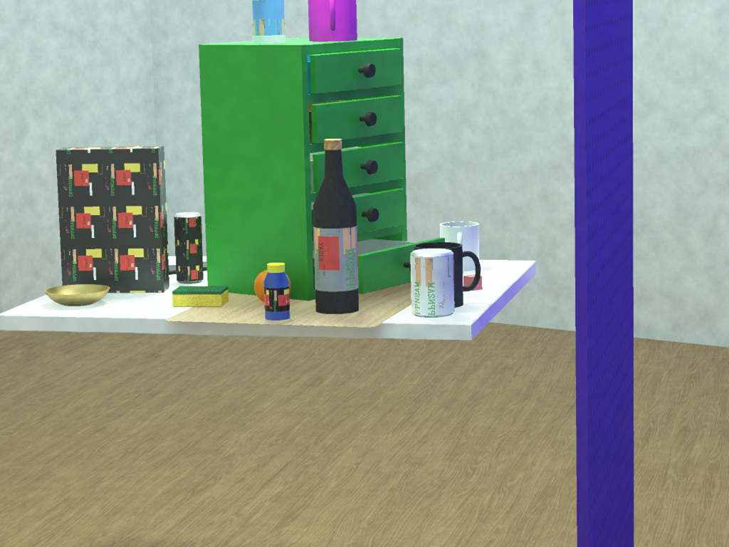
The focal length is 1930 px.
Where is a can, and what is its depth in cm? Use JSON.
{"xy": [432, 283], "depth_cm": 328.8}
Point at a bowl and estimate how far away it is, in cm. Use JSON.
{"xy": [77, 294], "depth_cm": 346.9}
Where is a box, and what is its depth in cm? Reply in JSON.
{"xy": [113, 217], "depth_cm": 361.9}
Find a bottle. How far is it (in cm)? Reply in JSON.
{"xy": [276, 293], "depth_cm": 330.3}
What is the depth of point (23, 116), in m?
7.11
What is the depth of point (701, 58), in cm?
620.2
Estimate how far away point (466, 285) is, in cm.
358.1
